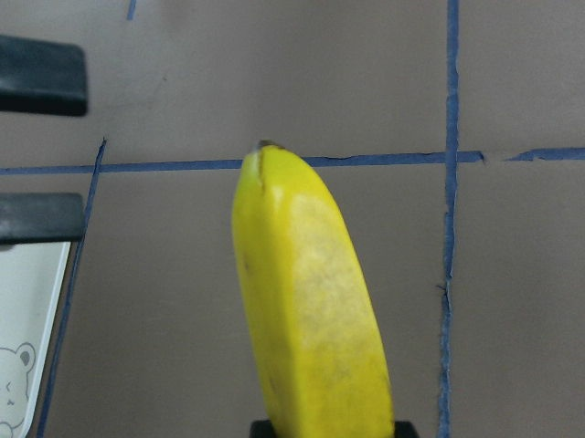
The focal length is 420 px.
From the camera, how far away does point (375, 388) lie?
118mm

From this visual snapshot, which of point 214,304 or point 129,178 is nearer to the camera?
point 214,304

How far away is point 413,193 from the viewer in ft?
1.191

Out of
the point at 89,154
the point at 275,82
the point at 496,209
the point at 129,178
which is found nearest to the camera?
the point at 496,209

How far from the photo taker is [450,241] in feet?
1.127

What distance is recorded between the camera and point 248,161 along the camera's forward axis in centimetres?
13.3

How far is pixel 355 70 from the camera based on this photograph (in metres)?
0.413

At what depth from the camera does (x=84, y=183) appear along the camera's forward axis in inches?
20.15

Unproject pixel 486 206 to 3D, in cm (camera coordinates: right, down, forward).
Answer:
(15.5, -0.9, 33.9)

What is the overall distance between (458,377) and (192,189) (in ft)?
1.007

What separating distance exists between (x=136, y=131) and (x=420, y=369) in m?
0.398

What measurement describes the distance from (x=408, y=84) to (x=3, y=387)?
1.791ft

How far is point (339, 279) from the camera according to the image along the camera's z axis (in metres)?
0.121

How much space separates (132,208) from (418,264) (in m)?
0.315

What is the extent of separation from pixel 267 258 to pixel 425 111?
0.304 metres

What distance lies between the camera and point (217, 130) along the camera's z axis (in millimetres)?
457

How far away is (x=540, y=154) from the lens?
33.4cm

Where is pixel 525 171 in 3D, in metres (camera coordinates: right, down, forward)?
(0.184, -0.037, 0.335)

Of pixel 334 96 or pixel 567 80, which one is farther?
pixel 334 96

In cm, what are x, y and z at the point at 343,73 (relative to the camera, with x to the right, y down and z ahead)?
(4.9, -14.2, 41.6)

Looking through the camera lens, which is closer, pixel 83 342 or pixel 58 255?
pixel 83 342

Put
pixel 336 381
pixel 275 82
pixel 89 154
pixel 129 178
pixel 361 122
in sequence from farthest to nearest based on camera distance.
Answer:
pixel 89 154 > pixel 129 178 > pixel 275 82 > pixel 361 122 > pixel 336 381
